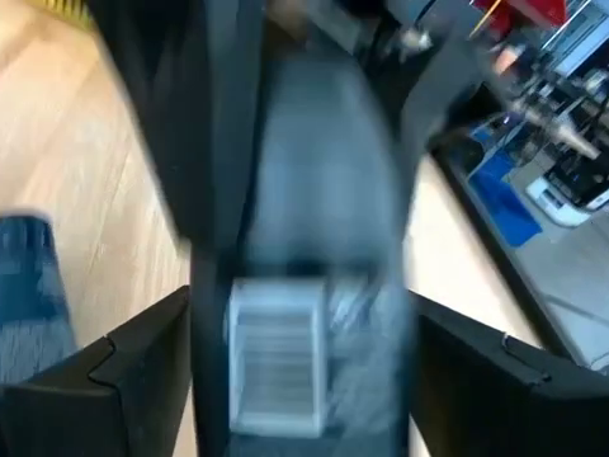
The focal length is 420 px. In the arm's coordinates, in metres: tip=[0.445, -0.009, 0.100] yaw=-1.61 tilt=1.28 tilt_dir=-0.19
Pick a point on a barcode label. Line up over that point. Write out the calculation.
Barcode label: at (278, 349)
Going straight down, the gripper lands at: (160, 455)
Offset right in the image ~ -0.012 m (measured parallel to the ground, though from here the point appears right of the landing spot)
Offset up in the image ~ -0.026 m (measured parallel to the ground, though from here the point appears above the landing spot)
Image right, in the arm's axes = (cos(yaw), sin(yaw)) = (cos(-1.61), sin(-1.61)) = (-0.039, -0.999)
Image up, in the arm's axes = (-sin(yaw), cos(yaw)) = (0.999, -0.039)
Move = offset right * image right + offset up * image up = -0.012 * (-0.039, -0.999) + (-0.026) * (0.999, -0.039) = (-0.026, 0.013) m
Target = tip + move = (0.445, -0.009) + (-0.026, 0.013) = (0.419, 0.004) m
Distance to move = sqrt((-0.026)**2 + 0.013**2) = 0.029 m
Lined up to begin with (within 0.02 m)? 0.029 >= 0.02, so no
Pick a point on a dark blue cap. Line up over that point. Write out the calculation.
Dark blue cap: at (18, 248)
Going straight down, the gripper lands at: (160, 455)
Offset right in the image ~ -0.080 m
Offset up in the image ~ 0.053 m
Image right, in the arm's axes = (cos(yaw), sin(yaw)) = (cos(-1.61), sin(-1.61)) = (-0.039, -0.999)
Image up, in the arm's axes = (-sin(yaw), cos(yaw)) = (0.999, -0.039)
Move = offset right * image right + offset up * image up = -0.080 * (-0.039, -0.999) + 0.053 * (0.999, -0.039) = (0.056, 0.078) m
Target = tip + move = (0.445, -0.009) + (0.056, 0.078) = (0.501, 0.069) m
Distance to move = sqrt(0.056**2 + 0.078**2) = 0.096 m
Lined up to begin with (within 0.02 m)? 0.096 >= 0.02, so no
